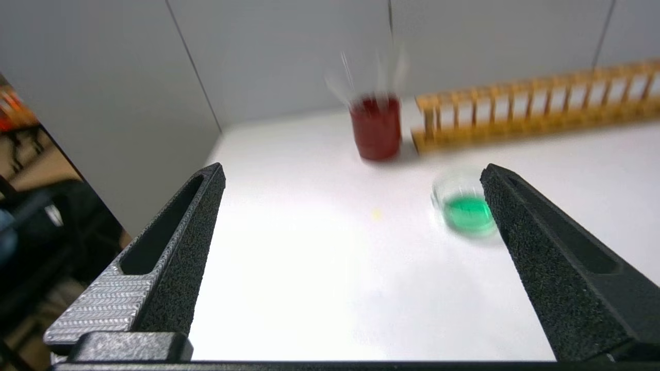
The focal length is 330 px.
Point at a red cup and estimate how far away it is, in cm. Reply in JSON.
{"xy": [374, 145], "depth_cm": 52.6}
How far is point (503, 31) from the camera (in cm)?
62.6
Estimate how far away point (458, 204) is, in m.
0.437
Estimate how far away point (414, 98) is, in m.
0.706
